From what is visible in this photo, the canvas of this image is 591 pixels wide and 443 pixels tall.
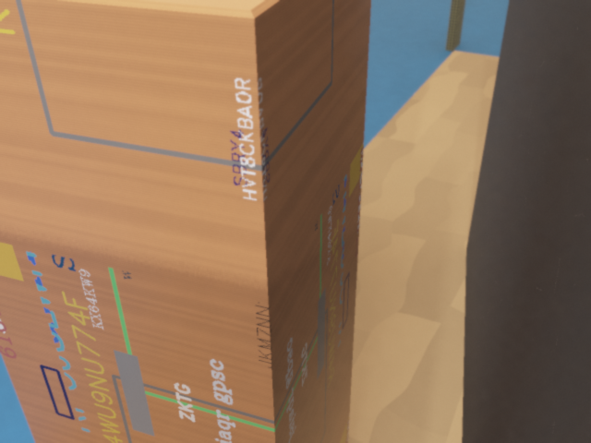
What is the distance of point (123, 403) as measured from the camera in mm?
143

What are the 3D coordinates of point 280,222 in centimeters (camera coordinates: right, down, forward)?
(-0.3, 0.0, 10.8)

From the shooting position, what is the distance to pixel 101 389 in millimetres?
143

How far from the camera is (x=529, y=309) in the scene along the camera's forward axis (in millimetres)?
136

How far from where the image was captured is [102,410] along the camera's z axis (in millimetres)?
147

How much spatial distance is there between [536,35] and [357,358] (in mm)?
160

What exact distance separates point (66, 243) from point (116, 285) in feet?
0.040

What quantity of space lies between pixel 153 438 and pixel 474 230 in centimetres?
20.9

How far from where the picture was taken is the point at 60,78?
0.323 feet

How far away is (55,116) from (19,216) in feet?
0.088

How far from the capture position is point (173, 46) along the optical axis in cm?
8.8

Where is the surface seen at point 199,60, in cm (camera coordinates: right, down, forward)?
(-1.4, -2.3, 8.8)

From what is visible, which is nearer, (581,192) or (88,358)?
(581,192)

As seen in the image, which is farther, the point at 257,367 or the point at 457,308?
the point at 457,308

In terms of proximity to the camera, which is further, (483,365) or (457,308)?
(457,308)

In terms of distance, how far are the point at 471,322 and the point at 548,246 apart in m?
0.149

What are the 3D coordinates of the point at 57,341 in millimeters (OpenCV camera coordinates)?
(-52, 26, 138)

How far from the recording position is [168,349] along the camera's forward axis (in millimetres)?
126

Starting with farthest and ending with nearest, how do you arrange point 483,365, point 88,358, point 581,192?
1. point 483,365
2. point 88,358
3. point 581,192

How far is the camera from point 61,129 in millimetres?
104

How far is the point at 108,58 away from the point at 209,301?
1.80 inches

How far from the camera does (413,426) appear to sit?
25.1cm

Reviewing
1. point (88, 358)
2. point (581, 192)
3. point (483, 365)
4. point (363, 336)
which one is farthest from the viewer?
point (363, 336)
